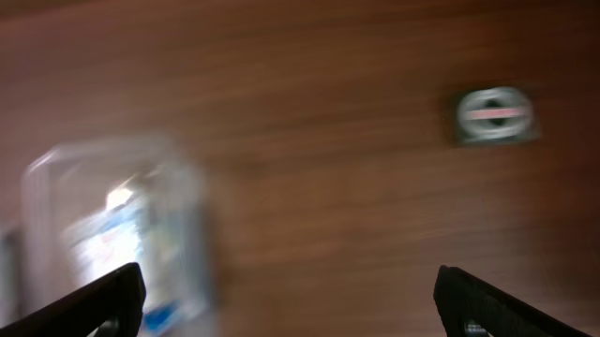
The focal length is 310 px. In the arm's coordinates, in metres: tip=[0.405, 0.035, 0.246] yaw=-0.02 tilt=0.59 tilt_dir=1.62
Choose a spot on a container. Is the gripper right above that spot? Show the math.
Container: pixel (113, 188)
Spot straight below the gripper: (308, 233)
Error right in the picture ≈ -0.241 m
Error up in the picture ≈ 0.052 m
Picture right, in the arm's axes = (cos(yaw), sin(yaw)) = (cos(-0.02), sin(-0.02)) = (1.000, -0.020)
Picture up, in the arm's axes = (-sin(yaw), cos(yaw)) = (0.020, 1.000)
Move = error right × picture right + error up × picture up = -0.241 × (1.000, -0.020) + 0.052 × (0.020, 1.000) = (-0.240, 0.057) m
New position = tip + move = (0.405, 0.035) + (-0.240, 0.057) = (0.165, 0.092) m
Length of the move = √((-0.240)² + 0.057²) = 0.247 m
Lined up (within 0.02 m)? 0.247 ≥ 0.02, so no
